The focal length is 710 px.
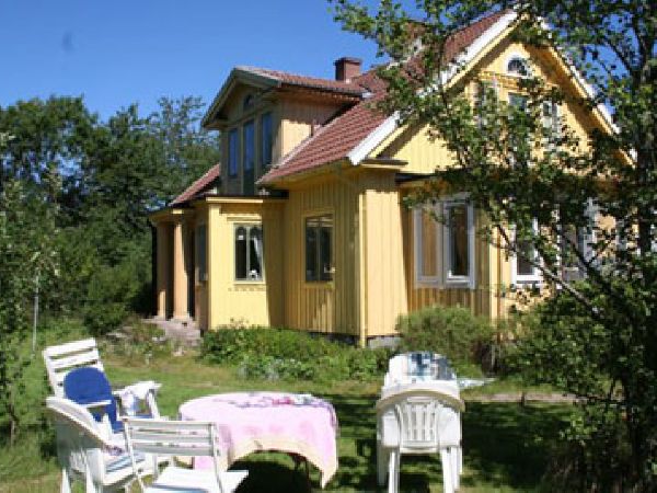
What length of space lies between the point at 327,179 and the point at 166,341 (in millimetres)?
5245

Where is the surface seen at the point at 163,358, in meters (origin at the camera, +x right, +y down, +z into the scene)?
(-3.40, 2.32, 14.68)

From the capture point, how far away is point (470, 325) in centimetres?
1186

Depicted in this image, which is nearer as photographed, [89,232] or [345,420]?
[345,420]

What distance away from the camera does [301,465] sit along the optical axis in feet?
21.9

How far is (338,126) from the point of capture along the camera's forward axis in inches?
631

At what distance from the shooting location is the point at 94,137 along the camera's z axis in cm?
3924

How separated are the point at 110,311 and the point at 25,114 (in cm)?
2558

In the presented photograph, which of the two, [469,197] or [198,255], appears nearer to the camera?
[469,197]

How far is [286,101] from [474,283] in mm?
6549

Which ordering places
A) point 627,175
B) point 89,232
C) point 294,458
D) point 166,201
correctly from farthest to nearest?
1. point 166,201
2. point 89,232
3. point 294,458
4. point 627,175

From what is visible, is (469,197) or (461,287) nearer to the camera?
(469,197)

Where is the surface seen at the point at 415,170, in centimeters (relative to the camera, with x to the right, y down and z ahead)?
(176, -154, 1436)

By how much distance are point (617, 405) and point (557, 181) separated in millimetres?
1601

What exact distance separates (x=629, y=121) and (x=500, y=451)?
154 inches

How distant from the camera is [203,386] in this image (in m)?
11.2

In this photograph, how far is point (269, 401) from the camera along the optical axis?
5770mm

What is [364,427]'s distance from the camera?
8.22m

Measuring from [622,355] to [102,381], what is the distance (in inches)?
173

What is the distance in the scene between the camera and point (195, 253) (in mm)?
18021

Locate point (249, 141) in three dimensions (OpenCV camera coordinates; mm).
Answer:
(-2019, -2660, 18097)

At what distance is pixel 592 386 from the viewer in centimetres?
495

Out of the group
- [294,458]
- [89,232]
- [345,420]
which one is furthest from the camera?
[89,232]
